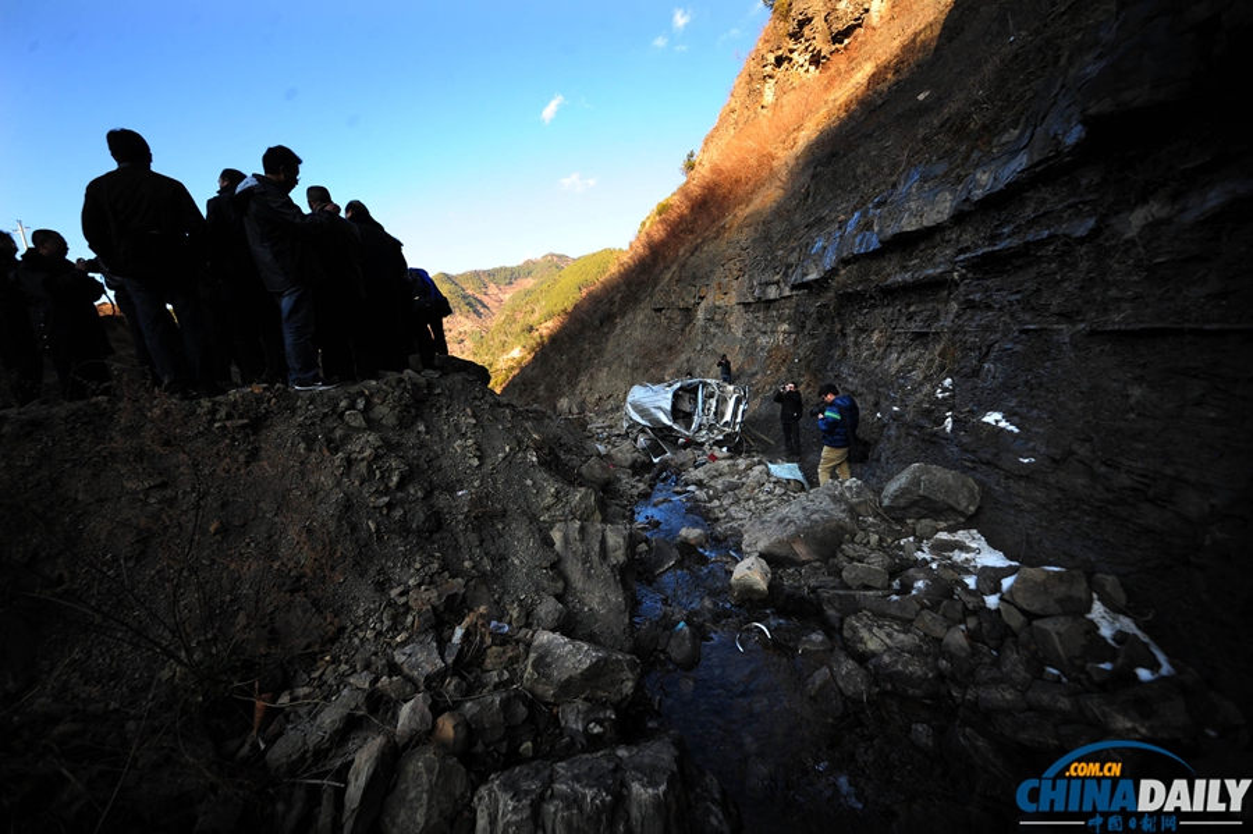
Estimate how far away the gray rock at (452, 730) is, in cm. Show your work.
Opposite edges: (453, 710), (453, 754)
Real size ≈ 25.4 cm
Apparent size = 754 - 710 = 44 px
Focal length ≈ 450 px
Depth = focal length * real size / apparent size = 450 * 25.4 / 44 = 259.8 cm
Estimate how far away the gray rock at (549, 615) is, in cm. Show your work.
Opposite edges: (533, 613), (567, 613)
Real size ≈ 27.8 cm
Apparent size = 567 - 533 = 34 px
Depth = focal length * real size / apparent size = 450 * 27.8 / 34 = 367.9 cm
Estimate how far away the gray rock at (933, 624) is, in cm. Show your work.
Opposite edges: (916, 616), (947, 632)
Real size ≈ 26.9 cm
Apparent size = sqrt((947 - 916)^2 + (632 - 616)^2) = 35 px
Depth = focal length * real size / apparent size = 450 * 26.9 / 35 = 345.9 cm
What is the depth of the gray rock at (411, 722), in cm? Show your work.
Opposite edges: (427, 693), (399, 746)
Real size ≈ 34.5 cm
Apparent size = sqrt((427 - 399)^2 + (746 - 693)^2) = 60 px
Depth = focal length * real size / apparent size = 450 * 34.5 / 60 = 258.8 cm
